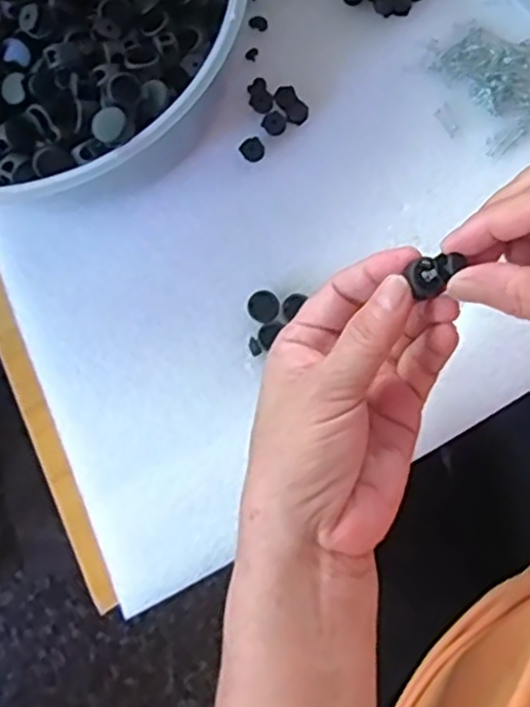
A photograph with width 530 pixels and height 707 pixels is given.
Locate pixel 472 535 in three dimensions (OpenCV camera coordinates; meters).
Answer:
(0.145, 0.121, 0.501)

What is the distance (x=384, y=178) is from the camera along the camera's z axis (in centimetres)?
41.1

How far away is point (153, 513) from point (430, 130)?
270 mm

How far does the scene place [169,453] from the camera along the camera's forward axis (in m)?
0.419

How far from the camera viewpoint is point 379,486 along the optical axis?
1.038 ft

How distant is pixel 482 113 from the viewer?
0.399 metres

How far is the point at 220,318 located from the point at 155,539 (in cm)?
12.0

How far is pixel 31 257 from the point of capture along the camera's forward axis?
1.449ft

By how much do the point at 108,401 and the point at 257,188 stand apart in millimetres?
149

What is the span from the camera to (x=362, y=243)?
1.342 ft

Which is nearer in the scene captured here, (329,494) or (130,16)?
(329,494)

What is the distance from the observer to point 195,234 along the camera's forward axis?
428 mm

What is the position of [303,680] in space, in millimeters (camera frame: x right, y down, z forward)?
(18, 121, 304)

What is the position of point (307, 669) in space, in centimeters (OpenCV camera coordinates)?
(2.0, 11.7, 30.4)

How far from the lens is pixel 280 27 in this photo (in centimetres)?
42.8

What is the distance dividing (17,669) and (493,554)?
0.764 m

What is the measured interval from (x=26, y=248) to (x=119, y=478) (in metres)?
0.147

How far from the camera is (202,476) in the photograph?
0.415 m

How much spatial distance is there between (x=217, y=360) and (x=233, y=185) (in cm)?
10.6
